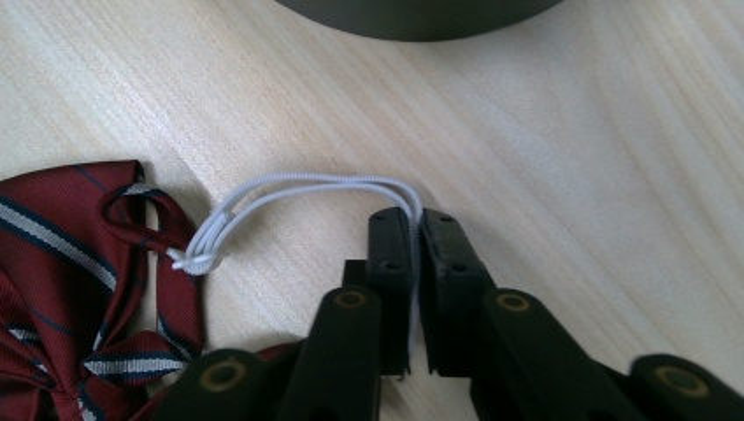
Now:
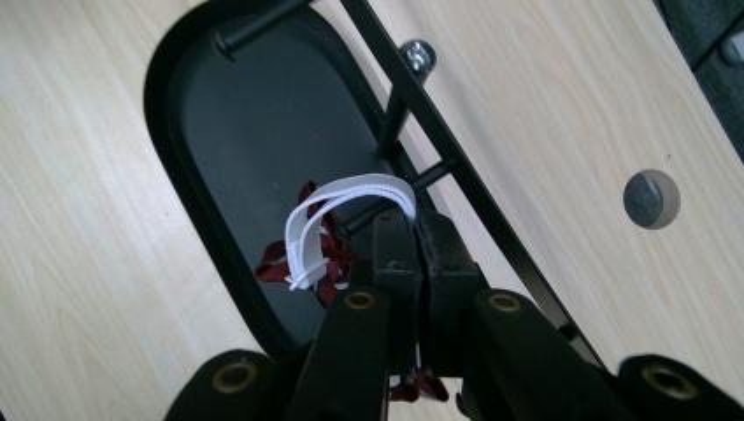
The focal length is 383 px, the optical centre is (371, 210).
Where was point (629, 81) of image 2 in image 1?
out of view
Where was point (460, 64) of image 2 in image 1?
out of view
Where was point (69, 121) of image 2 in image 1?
out of view
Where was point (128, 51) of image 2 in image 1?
out of view
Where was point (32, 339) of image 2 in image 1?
out of view
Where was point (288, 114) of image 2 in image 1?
out of view
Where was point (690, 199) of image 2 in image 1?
out of view
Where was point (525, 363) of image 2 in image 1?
on the gripper
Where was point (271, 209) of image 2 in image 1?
out of view
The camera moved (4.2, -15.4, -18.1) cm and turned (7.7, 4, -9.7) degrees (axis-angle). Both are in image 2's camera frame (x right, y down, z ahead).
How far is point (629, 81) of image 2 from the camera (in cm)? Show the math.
In image 1: out of view, so can't triangulate
Estimated depth ≈ 31.6 cm
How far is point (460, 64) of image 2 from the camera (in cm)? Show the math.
In image 1: out of view, so can't triangulate
Estimated depth ≈ 30.9 cm
